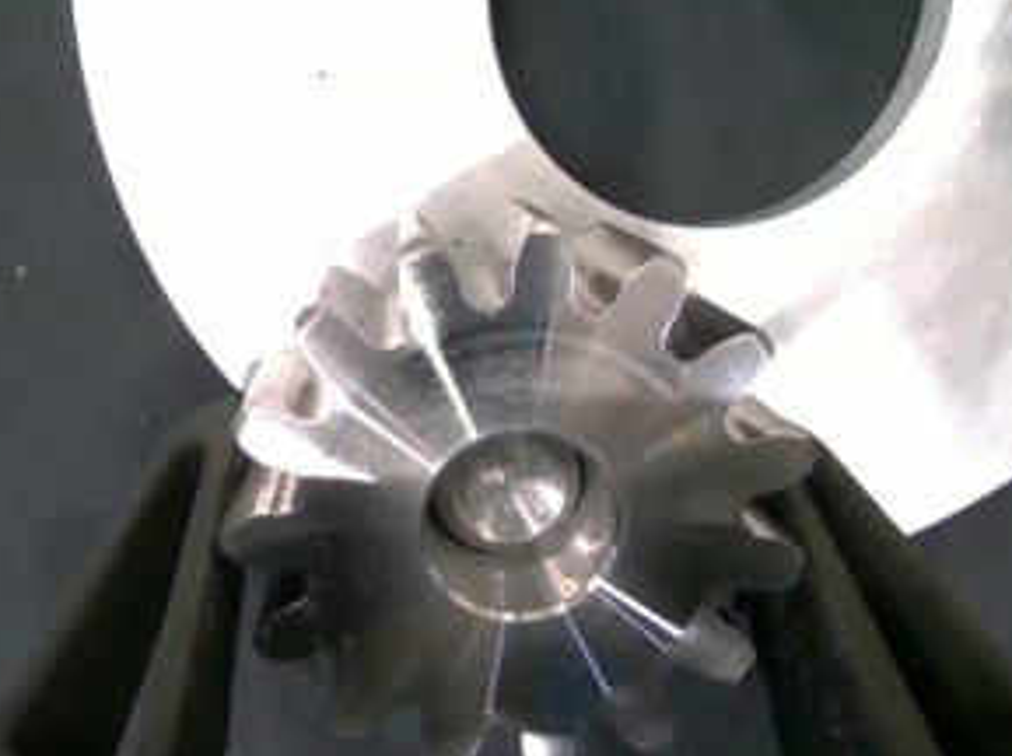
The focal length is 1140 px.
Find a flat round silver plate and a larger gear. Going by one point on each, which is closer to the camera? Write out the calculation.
Flat round silver plate: pixel (288, 106), depth ≈ 12.4 cm
Larger gear: pixel (506, 533), depth ≈ 10.0 cm
Comparison: 10.0 < 12.4
Answer: larger gear
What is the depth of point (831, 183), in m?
0.13
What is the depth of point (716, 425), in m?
0.10
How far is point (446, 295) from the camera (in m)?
0.10
